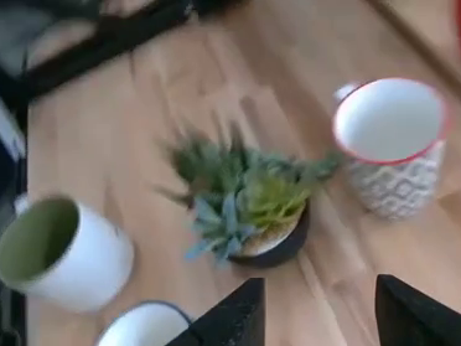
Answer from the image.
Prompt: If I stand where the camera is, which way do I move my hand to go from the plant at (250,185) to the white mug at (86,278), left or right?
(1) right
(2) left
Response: 2

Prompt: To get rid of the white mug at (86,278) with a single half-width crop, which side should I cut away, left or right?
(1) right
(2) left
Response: 2

